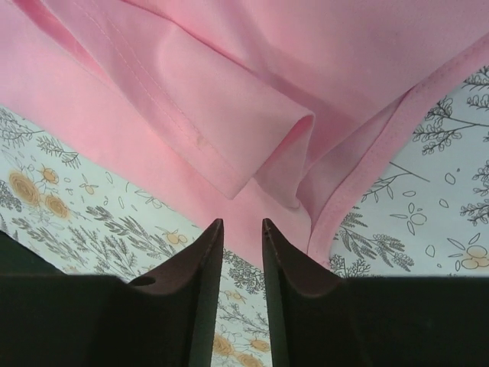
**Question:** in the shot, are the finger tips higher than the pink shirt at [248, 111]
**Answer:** No.

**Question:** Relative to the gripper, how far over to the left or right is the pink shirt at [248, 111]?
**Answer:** 0.3 centimetres right.

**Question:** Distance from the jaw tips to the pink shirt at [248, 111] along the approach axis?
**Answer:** 3.5 centimetres ahead.

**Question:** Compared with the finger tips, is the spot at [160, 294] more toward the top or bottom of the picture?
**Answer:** The spot at [160, 294] is closer to the bottom edge than the finger tips.

